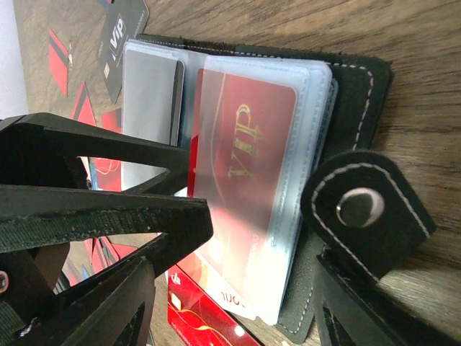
Tell me how far into the scene the dark grey VIP card at column 127, row 16 sits, measured from the camera. Report lengths in mm. Just the number.
187
How far the fingers are from the black card holder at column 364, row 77? Report lengths in mm. Just the number.
72
How far must the end effector travel sideways and vertically to aim directly at the dark grey VIP card at column 127, row 16? Report lengths in mm. Just the number. Use signs: + is right and up.
[-72, +88]
